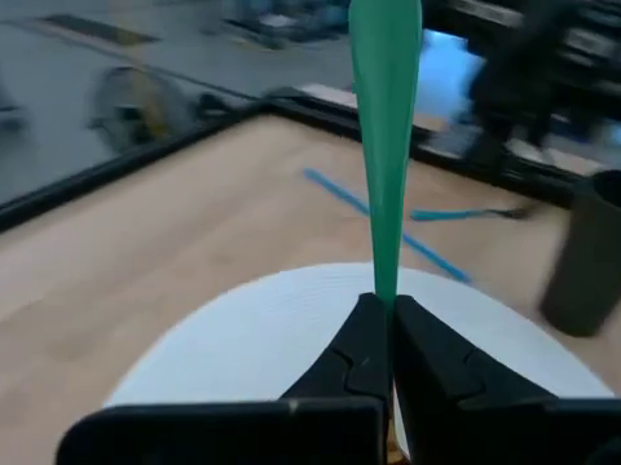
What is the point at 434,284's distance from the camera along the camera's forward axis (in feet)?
1.258

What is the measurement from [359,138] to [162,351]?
424 mm

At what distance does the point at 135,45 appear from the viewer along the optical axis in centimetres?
404.2

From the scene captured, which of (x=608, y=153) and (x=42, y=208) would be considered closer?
(x=42, y=208)

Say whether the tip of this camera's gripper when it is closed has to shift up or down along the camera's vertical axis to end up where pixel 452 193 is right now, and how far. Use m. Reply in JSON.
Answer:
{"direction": "up", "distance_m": 0.071}

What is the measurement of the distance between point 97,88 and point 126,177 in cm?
155.1

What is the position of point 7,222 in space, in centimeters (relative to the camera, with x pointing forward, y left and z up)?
(43.5, 29.7, 0.9)

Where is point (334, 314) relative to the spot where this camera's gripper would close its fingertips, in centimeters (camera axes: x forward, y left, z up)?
(24.5, -0.2, -4.9)

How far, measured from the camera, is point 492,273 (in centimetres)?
40.3

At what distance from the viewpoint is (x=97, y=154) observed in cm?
235.3

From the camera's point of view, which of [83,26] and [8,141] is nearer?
[8,141]

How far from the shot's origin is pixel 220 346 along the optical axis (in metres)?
0.327

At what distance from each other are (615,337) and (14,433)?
45.4cm

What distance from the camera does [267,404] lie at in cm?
3.6

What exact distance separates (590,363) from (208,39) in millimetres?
4706

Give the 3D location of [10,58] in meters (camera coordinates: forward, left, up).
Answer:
(3.546, 2.381, 1.390)

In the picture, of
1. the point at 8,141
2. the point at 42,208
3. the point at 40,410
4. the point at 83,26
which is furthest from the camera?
the point at 83,26

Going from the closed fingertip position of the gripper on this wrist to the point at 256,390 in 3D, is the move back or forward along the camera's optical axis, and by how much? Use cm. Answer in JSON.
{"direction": "forward", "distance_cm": 19.0}

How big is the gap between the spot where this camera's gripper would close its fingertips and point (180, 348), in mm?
256

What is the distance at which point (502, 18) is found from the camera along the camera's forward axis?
30.5cm

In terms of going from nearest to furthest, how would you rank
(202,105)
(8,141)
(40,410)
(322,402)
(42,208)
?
(322,402), (40,410), (42,208), (202,105), (8,141)

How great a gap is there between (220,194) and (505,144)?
1.220ft

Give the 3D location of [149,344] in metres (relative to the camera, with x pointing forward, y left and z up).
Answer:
(0.331, 0.123, -0.086)

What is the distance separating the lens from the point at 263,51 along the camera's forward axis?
412.8cm

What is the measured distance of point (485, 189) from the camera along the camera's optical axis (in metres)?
0.532

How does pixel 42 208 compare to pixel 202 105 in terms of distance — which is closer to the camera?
pixel 42 208

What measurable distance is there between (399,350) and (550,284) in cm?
32.4
